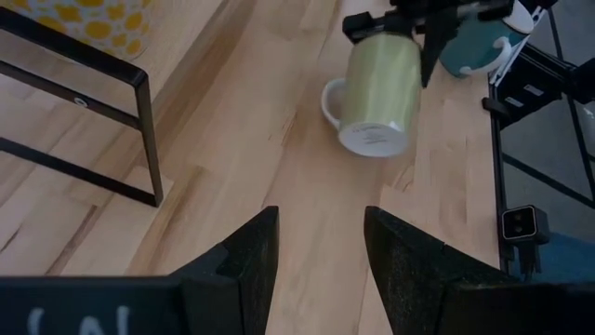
**Starting from the current fingertip position, how should the arm move in the gripper frame to reach the pale yellow-green mug at pixel (381,87) in meters? Round it.**
0.08 m right, 0.03 m up, 0.24 m forward

**Give the fingertip-relative position of the yellow-dotted mug at pixel (108,23), gripper frame. Report lengths in meters. Round it.**
0.11 m left, 0.07 m up, 0.08 m forward

